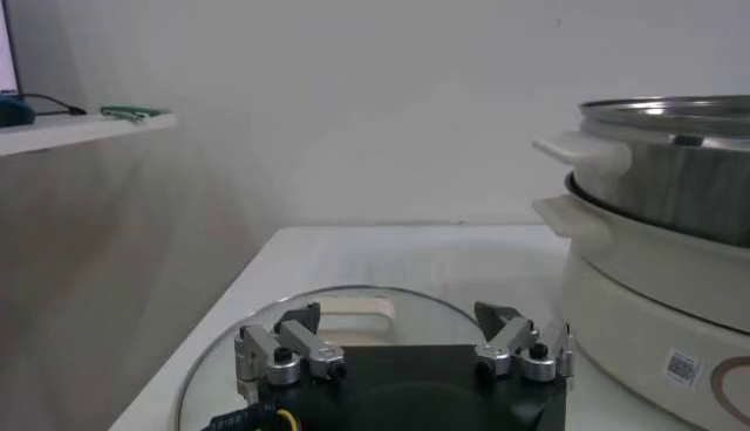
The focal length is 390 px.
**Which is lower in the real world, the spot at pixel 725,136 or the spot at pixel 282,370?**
the spot at pixel 282,370

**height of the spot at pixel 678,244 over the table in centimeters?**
14.3 cm

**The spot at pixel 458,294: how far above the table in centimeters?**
0.0 cm

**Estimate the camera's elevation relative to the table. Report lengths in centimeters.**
25.0 cm

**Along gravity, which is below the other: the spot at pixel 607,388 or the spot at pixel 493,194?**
the spot at pixel 607,388

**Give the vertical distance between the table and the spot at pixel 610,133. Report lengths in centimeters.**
20.6 cm

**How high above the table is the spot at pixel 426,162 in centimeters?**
11.0 cm

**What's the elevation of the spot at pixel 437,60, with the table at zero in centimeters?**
27.2 cm

